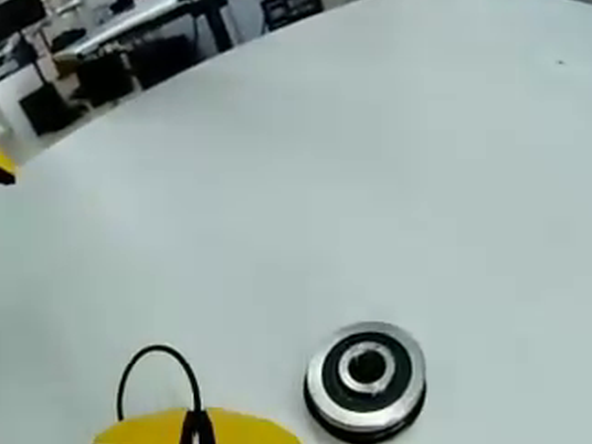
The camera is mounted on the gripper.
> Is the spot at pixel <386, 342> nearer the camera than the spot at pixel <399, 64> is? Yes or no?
yes
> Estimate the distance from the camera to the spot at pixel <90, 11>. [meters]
2.765 metres from the camera.
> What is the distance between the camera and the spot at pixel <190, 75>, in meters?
The depth is 0.509 metres.
